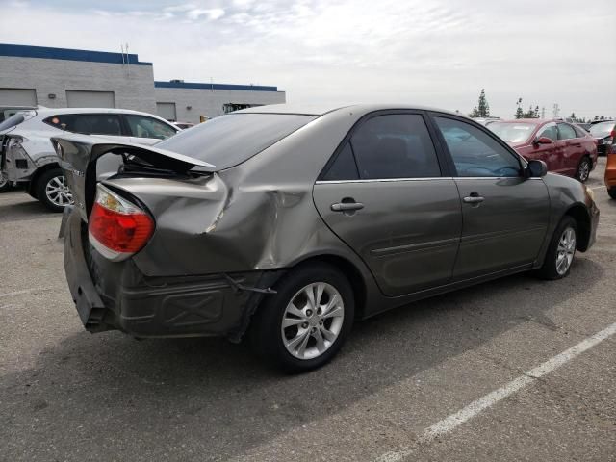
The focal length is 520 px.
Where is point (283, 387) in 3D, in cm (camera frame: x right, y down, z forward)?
(-14, 89, 298)

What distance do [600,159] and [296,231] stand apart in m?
20.9

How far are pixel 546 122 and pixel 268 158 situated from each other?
905cm

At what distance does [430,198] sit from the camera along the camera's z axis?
356 centimetres

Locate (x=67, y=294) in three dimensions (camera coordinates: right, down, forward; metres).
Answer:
(-2.06, 0.54, 4.48)

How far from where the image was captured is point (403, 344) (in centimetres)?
355

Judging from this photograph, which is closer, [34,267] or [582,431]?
[582,431]

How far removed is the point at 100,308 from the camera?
2.71 m

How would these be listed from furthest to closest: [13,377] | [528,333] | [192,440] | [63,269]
1. [63,269]
2. [528,333]
3. [13,377]
4. [192,440]

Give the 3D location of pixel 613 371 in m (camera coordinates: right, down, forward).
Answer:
(1.87, 0.86, 3.20)

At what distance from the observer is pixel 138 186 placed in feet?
8.45

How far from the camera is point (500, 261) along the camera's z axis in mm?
4219

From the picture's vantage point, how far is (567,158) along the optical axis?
428 inches

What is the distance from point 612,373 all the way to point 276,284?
2.12m

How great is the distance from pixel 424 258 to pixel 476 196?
0.70 m

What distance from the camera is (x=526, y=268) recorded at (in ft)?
14.9

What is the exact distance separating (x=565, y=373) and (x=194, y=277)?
89.7 inches

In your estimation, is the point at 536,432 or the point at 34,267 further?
the point at 34,267

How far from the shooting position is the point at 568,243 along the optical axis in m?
4.95

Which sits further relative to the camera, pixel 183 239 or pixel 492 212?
pixel 492 212

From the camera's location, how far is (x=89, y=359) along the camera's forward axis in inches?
130

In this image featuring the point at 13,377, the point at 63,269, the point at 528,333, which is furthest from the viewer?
the point at 63,269

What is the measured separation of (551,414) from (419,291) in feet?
3.88
